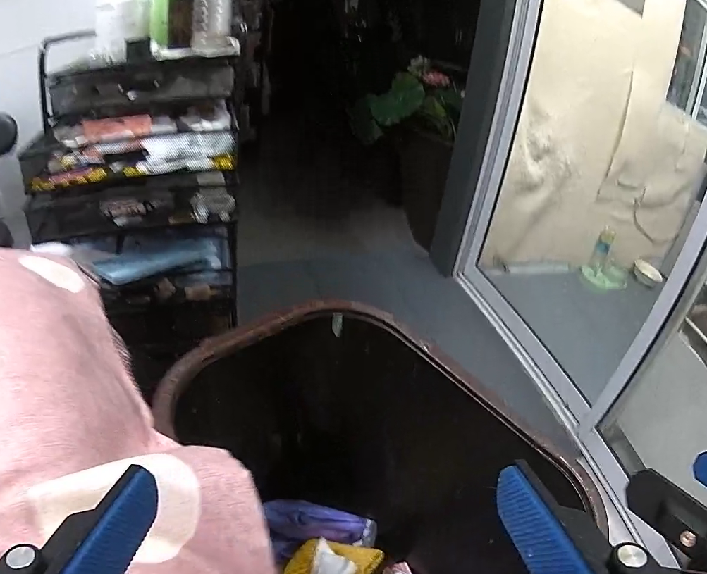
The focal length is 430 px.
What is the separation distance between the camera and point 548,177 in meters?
1.483

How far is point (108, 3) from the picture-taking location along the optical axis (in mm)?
580

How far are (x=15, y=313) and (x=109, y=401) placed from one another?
0.086 metres

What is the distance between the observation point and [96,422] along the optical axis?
0.185m

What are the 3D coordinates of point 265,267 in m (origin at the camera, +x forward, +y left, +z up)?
(1.803, 0.369, 0.084)

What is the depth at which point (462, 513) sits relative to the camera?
1.173 feet

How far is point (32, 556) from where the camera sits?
2.04 inches

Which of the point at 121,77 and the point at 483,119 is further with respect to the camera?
the point at 483,119

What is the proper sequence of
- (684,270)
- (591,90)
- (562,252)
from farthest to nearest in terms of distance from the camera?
(562,252)
(591,90)
(684,270)

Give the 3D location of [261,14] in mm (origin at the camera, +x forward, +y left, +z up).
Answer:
(2875, 670, 2181)

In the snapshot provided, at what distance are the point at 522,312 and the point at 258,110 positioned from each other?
2546mm

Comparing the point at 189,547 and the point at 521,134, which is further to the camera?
the point at 521,134

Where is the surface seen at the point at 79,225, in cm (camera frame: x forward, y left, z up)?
(52.8, 38.8, 10.1)

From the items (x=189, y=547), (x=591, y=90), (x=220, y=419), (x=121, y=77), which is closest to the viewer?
(x=189, y=547)

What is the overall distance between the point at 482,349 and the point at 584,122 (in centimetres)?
94.8

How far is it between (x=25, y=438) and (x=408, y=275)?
177.5 centimetres

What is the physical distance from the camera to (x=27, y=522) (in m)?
0.101

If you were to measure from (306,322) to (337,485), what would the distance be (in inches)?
8.29

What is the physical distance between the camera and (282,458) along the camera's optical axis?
0.375 m

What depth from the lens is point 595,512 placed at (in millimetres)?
243

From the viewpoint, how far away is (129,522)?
3.13 inches

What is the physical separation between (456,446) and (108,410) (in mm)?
272

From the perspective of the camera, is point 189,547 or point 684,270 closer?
point 189,547
